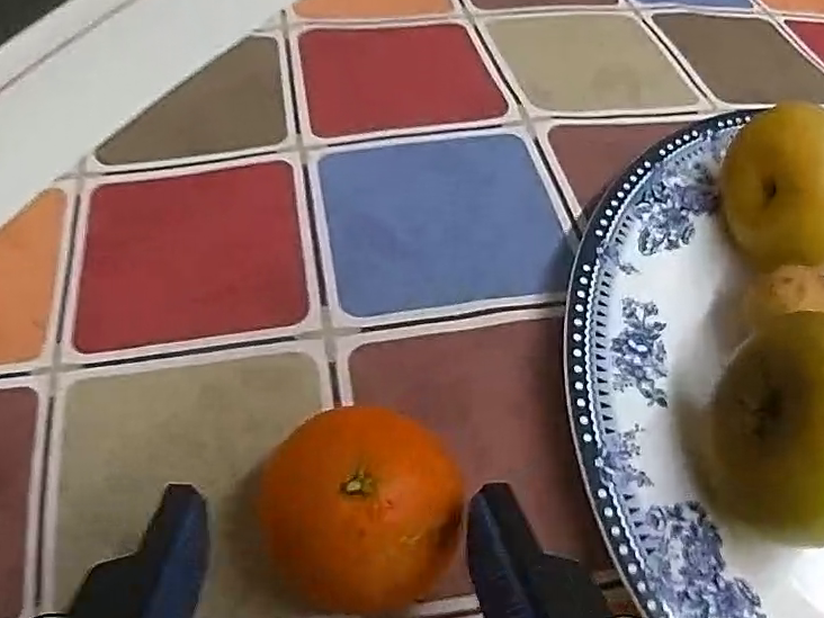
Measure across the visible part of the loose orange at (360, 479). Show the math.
Real span ≈ 4.1 cm
Edge pixels: (339, 614), (373, 404)
Span in the image = sqrt((373 - 339)^2 + (614 - 404)^2) = 213 px
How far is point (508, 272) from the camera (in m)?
0.185
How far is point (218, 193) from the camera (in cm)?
21.5
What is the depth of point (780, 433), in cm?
11.0
